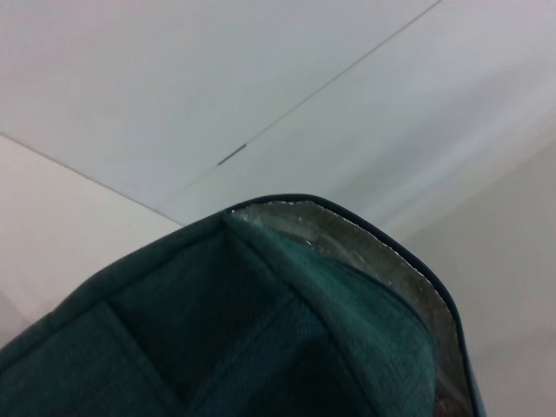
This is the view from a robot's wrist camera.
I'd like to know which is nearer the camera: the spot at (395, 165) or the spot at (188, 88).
the spot at (188, 88)
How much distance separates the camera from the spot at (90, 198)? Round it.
21 in
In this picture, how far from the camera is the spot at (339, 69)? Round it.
25 in
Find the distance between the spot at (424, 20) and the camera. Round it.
25 in
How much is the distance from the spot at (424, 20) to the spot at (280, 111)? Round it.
8 in
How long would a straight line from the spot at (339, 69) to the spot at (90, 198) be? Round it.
13 in
